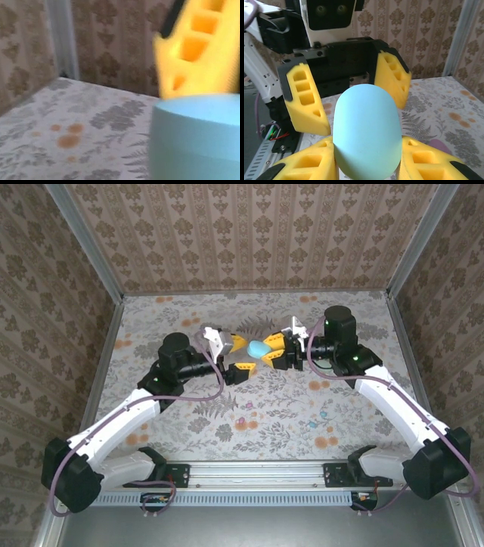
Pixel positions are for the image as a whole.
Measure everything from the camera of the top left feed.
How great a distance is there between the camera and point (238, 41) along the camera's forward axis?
13.1cm

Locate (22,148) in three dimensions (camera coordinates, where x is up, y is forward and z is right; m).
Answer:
(-0.104, 0.639, -0.169)

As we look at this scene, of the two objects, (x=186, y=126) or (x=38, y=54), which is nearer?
(x=186, y=126)

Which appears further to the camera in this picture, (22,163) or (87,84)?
(87,84)

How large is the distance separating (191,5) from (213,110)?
0.216 feet

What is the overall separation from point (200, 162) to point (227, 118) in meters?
0.011

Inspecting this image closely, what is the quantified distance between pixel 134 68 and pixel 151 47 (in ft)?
0.256

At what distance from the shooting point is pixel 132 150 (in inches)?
24.07

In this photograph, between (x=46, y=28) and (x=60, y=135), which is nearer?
(x=60, y=135)

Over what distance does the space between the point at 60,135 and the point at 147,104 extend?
0.196 metres

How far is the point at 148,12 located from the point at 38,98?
0.308 m

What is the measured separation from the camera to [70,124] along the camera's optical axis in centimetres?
69.7

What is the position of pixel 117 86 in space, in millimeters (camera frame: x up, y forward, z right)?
(8, 904, -4)

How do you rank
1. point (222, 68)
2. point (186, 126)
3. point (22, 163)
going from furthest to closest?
point (22, 163), point (222, 68), point (186, 126)

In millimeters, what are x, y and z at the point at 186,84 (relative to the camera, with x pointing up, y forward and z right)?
(2, 114, 22)

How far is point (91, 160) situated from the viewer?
595mm

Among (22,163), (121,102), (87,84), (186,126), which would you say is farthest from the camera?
(87,84)

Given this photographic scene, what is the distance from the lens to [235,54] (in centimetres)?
12.9

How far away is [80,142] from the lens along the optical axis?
641 millimetres

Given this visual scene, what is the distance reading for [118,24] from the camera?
0.820 meters

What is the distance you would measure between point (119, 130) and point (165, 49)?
1.811ft

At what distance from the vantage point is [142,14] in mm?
775

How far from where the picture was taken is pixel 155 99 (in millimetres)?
763
